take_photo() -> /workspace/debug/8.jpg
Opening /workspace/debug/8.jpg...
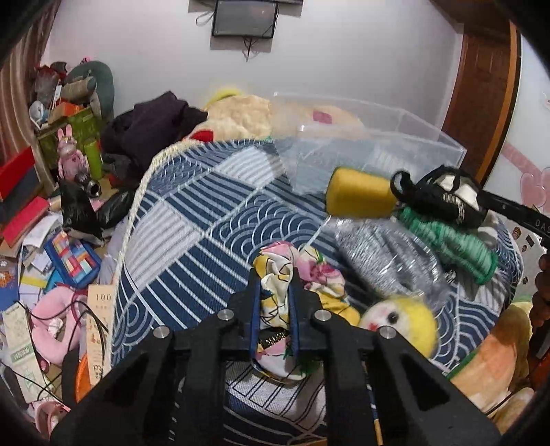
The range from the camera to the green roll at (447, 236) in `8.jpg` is 13.5 centimeters.
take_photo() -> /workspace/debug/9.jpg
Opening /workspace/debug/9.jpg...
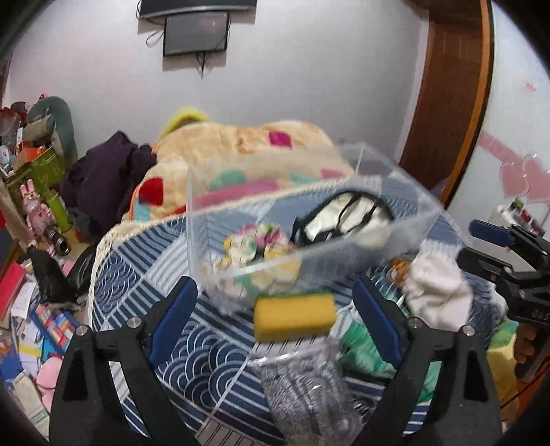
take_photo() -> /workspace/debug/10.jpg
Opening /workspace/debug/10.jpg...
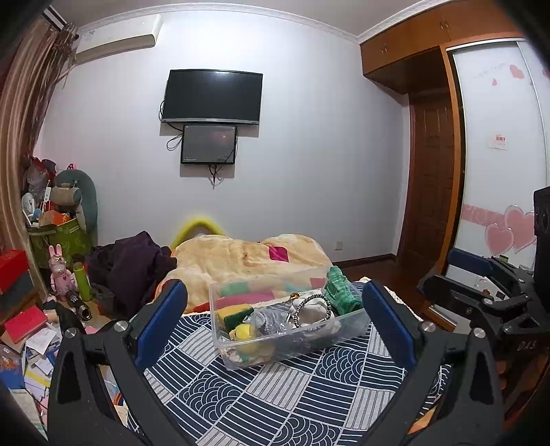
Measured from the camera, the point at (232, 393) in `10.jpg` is 22.2 centimeters away.
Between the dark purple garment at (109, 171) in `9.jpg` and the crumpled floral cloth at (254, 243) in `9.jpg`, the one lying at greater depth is the dark purple garment.
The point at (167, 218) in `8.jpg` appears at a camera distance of 18.1 centimeters.
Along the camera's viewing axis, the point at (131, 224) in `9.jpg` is 27.1 centimeters out.
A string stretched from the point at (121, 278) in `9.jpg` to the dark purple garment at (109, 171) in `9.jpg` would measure 41.6 centimeters.
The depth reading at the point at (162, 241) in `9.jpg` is 24.6 centimeters.
